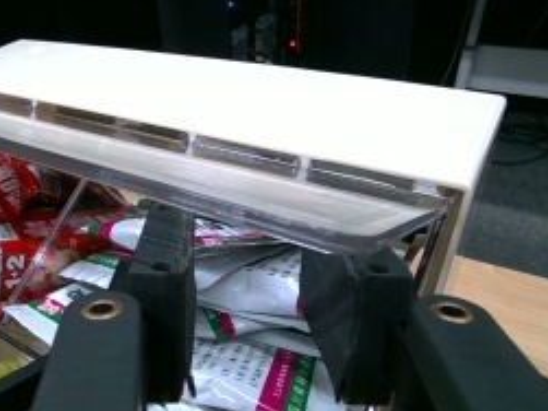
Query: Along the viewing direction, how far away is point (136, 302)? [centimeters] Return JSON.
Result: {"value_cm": 7.3}
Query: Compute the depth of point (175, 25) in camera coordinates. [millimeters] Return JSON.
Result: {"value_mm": 1432}
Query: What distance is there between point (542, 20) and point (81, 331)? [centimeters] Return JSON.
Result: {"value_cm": 195.2}
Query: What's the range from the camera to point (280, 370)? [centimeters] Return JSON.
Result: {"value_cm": 15.0}
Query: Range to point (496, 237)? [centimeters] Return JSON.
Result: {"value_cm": 149.1}
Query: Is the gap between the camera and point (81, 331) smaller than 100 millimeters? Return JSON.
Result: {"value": true}
